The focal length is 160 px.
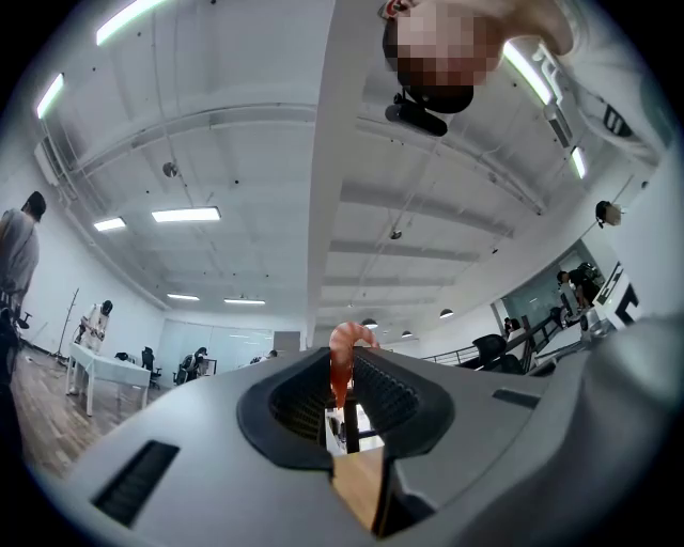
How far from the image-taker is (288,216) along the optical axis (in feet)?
9.774

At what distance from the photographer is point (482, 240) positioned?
3998 millimetres

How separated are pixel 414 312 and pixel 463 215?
18.771 ft

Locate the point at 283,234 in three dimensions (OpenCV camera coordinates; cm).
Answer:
(-123.2, -78.5, 335.2)

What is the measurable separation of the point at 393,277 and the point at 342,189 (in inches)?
142.35

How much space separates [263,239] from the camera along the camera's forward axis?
3.425 m

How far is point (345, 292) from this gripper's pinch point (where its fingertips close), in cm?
562.0

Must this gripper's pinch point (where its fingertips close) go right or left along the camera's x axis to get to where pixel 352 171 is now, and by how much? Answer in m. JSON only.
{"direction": "right", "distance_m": 0.173}

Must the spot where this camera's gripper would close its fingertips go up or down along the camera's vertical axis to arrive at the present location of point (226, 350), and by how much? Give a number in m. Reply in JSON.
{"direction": "down", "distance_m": 2.512}

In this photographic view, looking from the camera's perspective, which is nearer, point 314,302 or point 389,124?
point 389,124

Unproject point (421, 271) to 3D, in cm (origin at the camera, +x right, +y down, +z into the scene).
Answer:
(274.5, 4.3, 514.5)

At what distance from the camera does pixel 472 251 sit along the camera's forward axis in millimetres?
4426

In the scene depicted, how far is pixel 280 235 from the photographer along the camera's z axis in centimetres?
337.5

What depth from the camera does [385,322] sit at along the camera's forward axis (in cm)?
790.8

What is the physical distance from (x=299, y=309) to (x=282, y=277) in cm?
165.5

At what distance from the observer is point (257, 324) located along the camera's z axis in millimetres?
5028

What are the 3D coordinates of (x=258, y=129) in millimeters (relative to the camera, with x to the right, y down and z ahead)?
(-1114, -1908, 1626)

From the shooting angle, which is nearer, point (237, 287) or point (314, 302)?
point (314, 302)

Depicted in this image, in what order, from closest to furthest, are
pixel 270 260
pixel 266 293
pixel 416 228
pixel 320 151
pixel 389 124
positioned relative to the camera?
pixel 320 151, pixel 389 124, pixel 416 228, pixel 270 260, pixel 266 293

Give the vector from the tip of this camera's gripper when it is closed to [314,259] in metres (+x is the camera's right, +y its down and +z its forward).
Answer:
(-0.277, -0.174, 1.551)

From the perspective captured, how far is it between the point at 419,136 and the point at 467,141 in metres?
0.834

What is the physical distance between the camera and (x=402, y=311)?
24.394 feet

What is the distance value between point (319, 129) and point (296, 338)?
223.44 inches

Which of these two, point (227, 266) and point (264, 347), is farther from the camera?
point (264, 347)

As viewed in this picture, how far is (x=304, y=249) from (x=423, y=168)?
118.03 inches

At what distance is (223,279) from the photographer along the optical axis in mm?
4562

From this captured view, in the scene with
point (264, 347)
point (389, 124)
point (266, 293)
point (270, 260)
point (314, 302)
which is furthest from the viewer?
point (266, 293)
